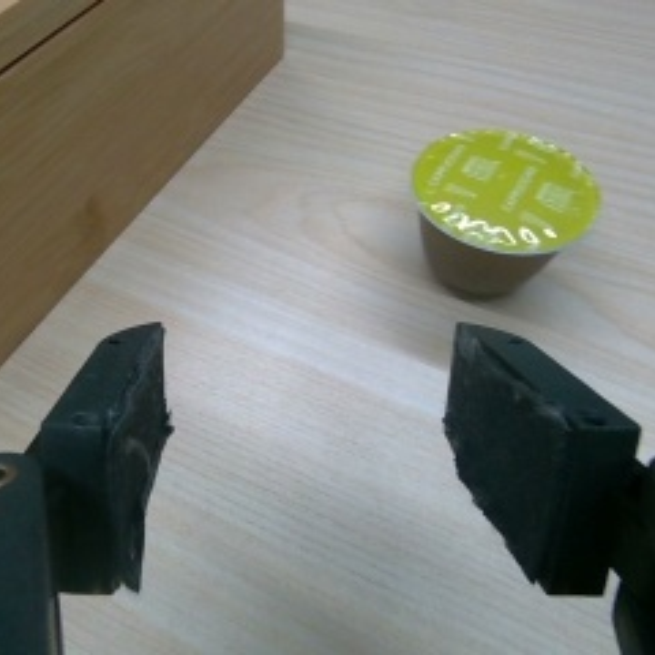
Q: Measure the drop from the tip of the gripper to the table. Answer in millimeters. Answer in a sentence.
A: The tool tip's height over the table is 55 mm.
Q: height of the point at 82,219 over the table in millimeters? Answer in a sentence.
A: The point at 82,219 is 19 mm above the table.
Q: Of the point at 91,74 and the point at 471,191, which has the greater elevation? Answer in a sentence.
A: Of the point at 91,74 and the point at 471,191, the point at 91,74 is higher.
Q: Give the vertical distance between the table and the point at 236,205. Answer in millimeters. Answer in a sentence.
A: Relative to the table, the height of the point at 236,205 is 0 mm.
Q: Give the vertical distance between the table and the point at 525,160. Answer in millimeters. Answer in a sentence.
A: The point at 525,160 is 37 mm above the table.
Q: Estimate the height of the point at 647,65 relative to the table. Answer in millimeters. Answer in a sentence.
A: The point at 647,65 is 0 mm above the table.
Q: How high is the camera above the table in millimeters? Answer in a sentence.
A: The lens's height over the table is 149 mm.
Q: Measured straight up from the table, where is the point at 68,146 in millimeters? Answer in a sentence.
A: Measured up from the table, the point at 68,146 is at 44 mm.
